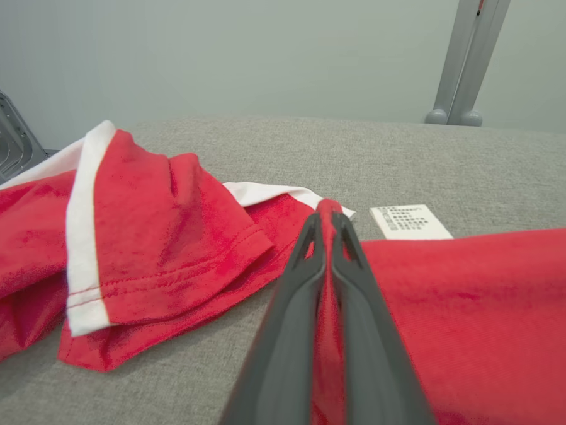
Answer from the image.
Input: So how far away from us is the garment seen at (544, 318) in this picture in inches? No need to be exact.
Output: 5 in
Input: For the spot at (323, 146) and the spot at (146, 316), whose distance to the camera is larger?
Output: The spot at (323, 146)
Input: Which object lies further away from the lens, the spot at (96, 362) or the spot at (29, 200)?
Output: The spot at (29, 200)
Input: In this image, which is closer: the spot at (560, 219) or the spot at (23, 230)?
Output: The spot at (23, 230)
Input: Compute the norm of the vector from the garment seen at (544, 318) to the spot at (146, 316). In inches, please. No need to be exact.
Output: 7 in
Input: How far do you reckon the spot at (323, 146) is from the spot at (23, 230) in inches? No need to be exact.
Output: 8 in
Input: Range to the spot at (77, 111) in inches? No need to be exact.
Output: 29 in
